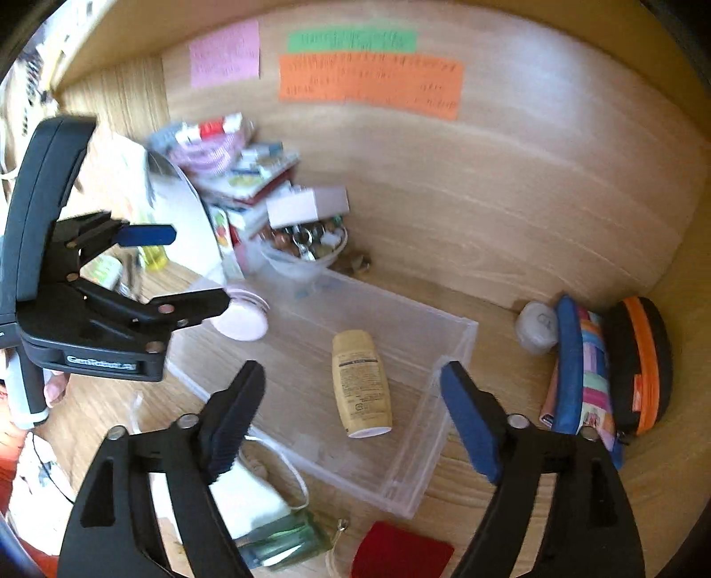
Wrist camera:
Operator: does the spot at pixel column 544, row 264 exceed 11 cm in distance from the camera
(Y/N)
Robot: Y
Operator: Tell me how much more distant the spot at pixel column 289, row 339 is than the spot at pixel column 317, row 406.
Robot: The spot at pixel column 289, row 339 is more remote from the camera than the spot at pixel column 317, row 406 by 5.0 cm.
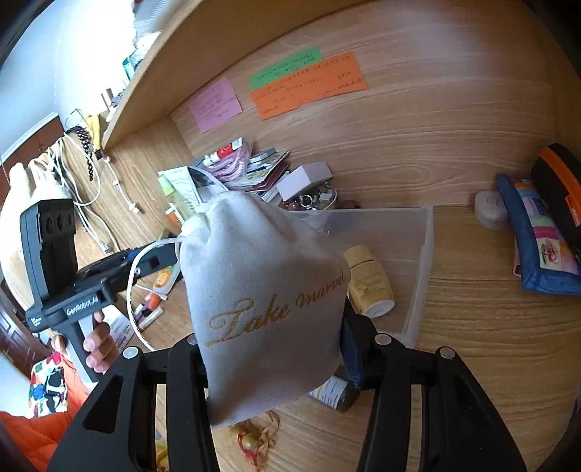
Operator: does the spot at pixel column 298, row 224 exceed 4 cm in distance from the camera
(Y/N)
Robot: Y
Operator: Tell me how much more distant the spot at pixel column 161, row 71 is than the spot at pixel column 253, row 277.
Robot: The spot at pixel column 161, row 71 is more remote from the camera than the spot at pixel column 253, row 277 by 10.3 cm.
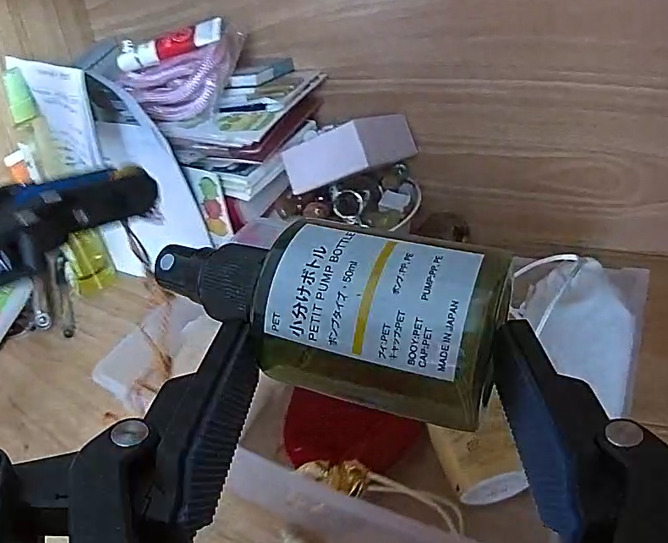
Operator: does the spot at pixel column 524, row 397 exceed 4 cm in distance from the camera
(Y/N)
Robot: Y
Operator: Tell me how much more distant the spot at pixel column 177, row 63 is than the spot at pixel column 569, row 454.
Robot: The spot at pixel column 177, row 63 is more remote from the camera than the spot at pixel column 569, row 454 by 29.1 cm.
